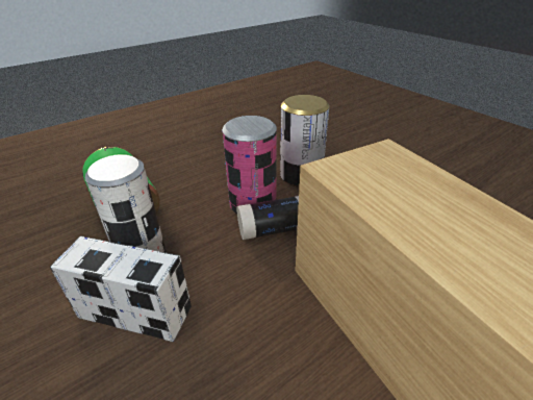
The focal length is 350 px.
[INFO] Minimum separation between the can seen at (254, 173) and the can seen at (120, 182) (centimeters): 10.7
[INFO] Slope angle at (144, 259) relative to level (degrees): 0
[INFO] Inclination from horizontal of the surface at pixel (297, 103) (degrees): 0
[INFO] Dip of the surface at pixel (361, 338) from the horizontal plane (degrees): 90
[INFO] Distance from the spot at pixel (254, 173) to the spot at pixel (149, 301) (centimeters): 19.6
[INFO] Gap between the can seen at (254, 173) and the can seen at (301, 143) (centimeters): 3.6
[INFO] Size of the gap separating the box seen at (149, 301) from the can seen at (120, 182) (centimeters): 1.3
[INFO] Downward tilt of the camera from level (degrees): 37
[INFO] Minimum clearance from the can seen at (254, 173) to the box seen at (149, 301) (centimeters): 14.8
